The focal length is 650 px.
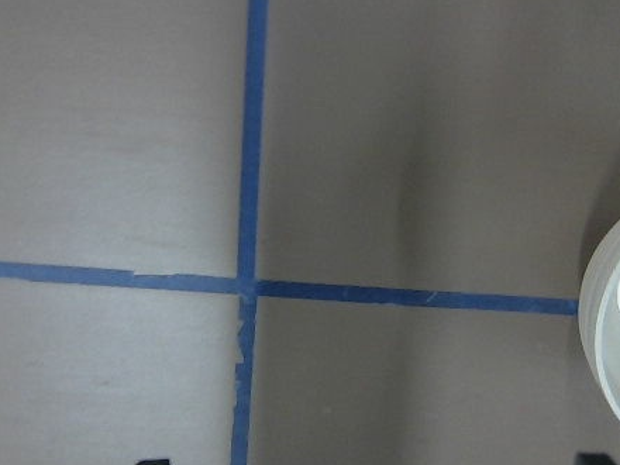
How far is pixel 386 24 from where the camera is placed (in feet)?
1.174

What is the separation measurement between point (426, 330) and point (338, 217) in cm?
8.9

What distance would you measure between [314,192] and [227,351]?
0.368 ft

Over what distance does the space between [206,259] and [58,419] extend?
140 millimetres

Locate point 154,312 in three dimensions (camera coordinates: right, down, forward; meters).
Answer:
(-0.094, 0.048, 0.394)

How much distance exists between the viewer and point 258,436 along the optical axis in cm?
41.4

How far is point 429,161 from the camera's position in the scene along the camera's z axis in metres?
0.376

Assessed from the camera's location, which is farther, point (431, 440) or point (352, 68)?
point (431, 440)

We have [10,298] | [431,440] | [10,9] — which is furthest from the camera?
[431,440]

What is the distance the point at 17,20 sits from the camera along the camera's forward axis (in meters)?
0.354

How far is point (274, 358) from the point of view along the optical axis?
1.319 feet

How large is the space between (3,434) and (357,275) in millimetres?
242

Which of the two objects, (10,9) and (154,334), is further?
(154,334)

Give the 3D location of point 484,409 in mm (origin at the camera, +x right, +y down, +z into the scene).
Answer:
(110, 112, 413)

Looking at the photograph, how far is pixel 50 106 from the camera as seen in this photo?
36.5 centimetres

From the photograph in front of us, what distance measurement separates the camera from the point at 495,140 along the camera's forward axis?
1.228 ft

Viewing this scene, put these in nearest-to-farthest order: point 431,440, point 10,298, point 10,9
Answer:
point 10,9, point 10,298, point 431,440

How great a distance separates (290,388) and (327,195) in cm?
12.4

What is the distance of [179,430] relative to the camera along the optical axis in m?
0.412

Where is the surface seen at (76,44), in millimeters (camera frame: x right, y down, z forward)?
(-127, -102, 357)

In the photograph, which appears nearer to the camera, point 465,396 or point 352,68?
point 352,68

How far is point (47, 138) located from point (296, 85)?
0.470ft

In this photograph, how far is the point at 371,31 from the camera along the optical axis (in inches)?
14.11
